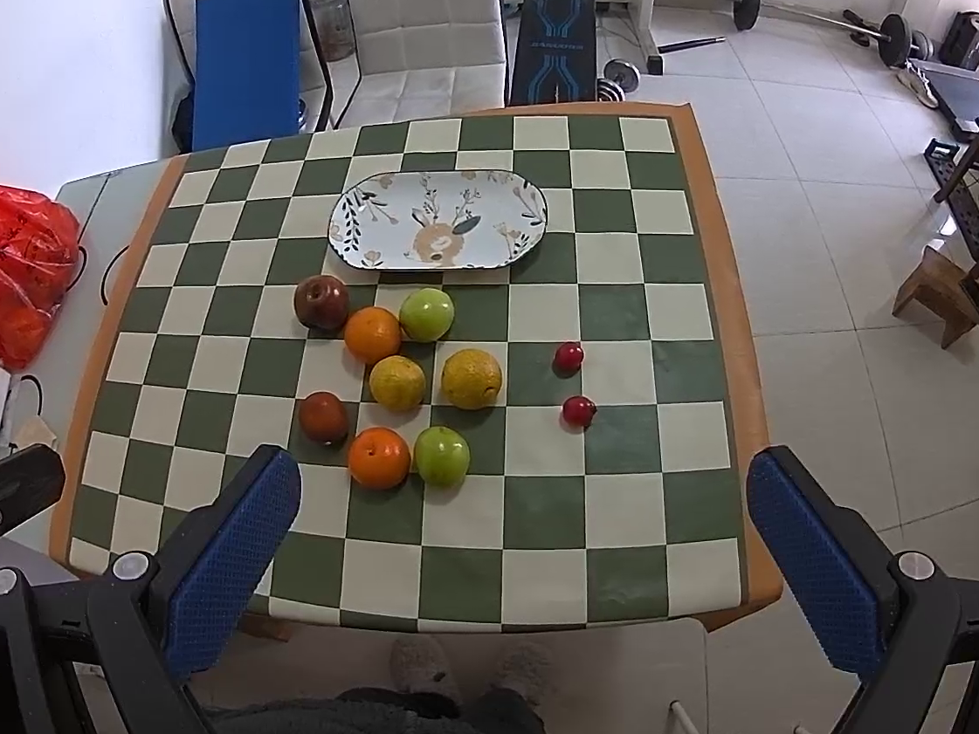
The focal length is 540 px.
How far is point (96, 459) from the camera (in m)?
0.519
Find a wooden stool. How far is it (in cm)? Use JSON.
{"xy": [941, 287], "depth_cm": 123.5}
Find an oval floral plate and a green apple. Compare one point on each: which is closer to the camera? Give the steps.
Oval floral plate: pixel (403, 220), depth ~ 68.8 cm
Green apple: pixel (441, 452), depth ~ 49.3 cm
Comparison: 49.3 < 68.8
Answer: green apple
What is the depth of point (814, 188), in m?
1.691
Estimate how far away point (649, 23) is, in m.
2.103
